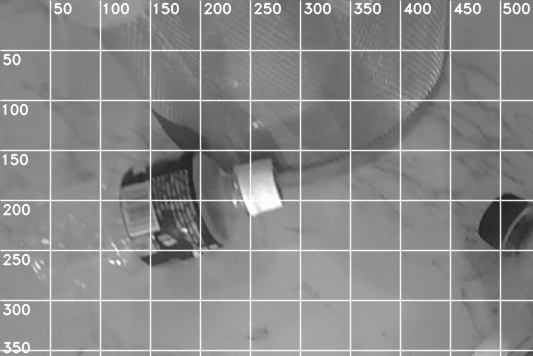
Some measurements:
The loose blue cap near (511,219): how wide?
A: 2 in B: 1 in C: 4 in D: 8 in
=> B
